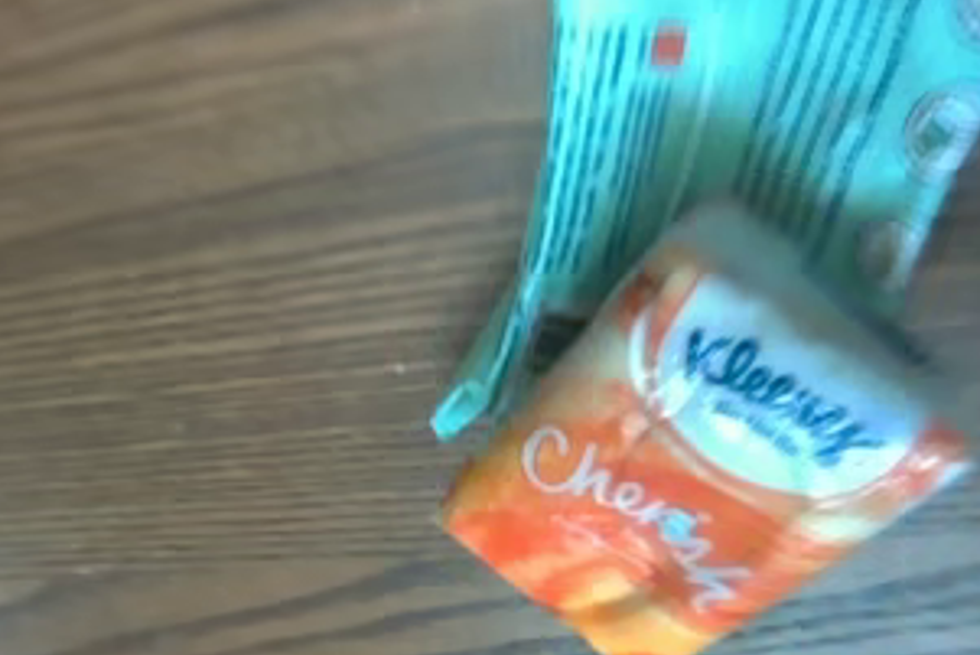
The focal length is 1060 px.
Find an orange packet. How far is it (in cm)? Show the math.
Pixel: (727, 438)
Endpoints: (573, 347), (828, 565)
Apparent size = √((828 − 573)² + (565 − 347)²) = 335 px
Physical size ≈ 5.1 cm
Distance from the camera = focal length × physical size / apparent size = 1060 × 5.1 / 335 = 16.1 cm
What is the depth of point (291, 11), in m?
0.203
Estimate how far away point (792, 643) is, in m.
0.220
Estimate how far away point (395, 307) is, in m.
0.220
